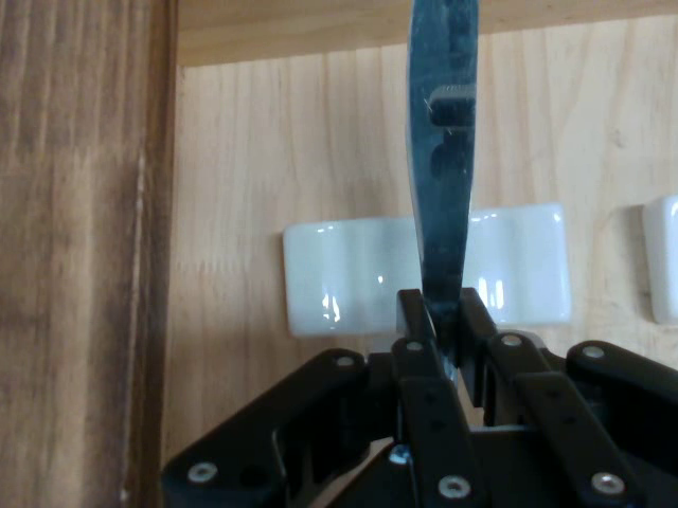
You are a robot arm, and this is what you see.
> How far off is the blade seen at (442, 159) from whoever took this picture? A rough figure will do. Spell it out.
one hundred seventy-one millimetres
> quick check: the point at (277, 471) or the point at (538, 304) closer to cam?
the point at (277, 471)
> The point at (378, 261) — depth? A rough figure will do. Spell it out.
two hundred thirty-five millimetres
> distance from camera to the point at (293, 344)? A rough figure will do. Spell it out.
two hundred fifty-one millimetres
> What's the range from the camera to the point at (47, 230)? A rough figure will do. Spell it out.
one hundred sixty-two millimetres
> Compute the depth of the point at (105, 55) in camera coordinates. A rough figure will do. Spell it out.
one hundred sixty-nine millimetres
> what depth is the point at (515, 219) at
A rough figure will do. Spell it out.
two hundred thirty millimetres
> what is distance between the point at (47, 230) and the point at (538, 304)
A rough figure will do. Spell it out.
one hundred fifty-seven millimetres
